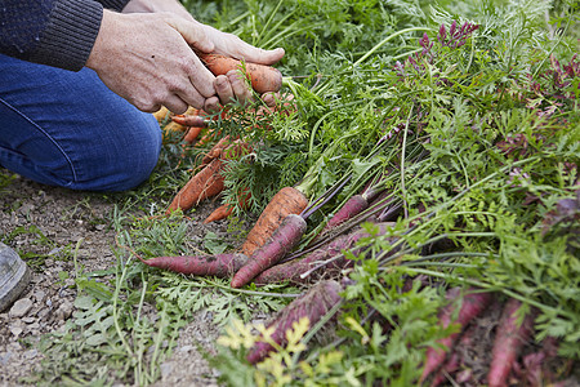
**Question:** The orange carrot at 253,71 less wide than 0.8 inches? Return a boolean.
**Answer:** False

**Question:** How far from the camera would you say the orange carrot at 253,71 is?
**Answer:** 33.2 inches

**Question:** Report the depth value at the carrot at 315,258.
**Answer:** 28.7 inches

